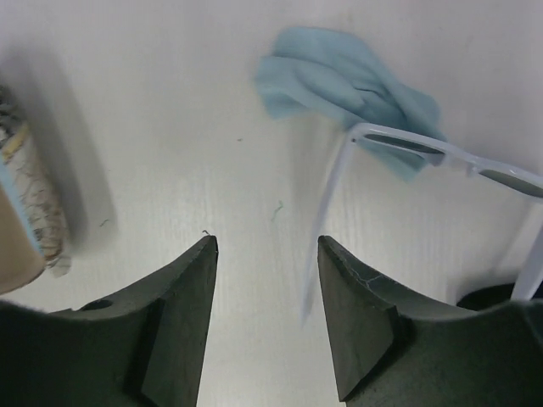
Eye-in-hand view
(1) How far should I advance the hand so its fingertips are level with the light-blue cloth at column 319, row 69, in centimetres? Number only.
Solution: 12.4
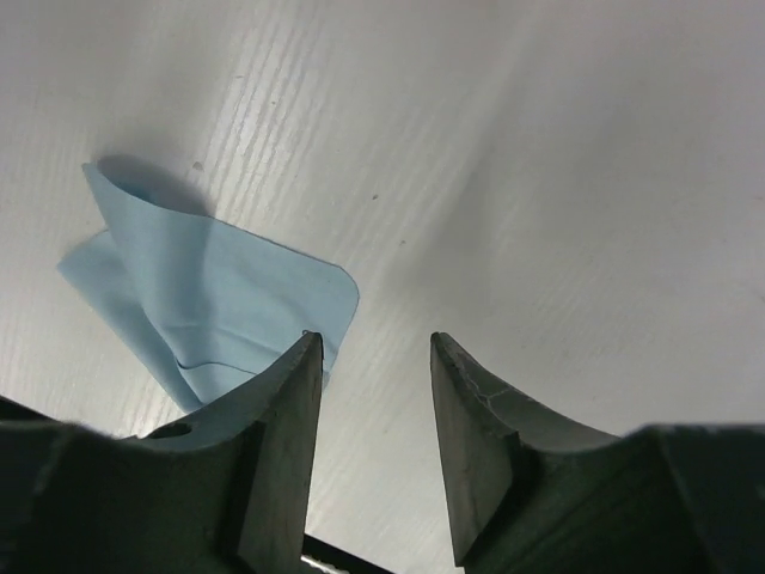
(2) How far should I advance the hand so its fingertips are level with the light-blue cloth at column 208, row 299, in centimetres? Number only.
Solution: 4.0
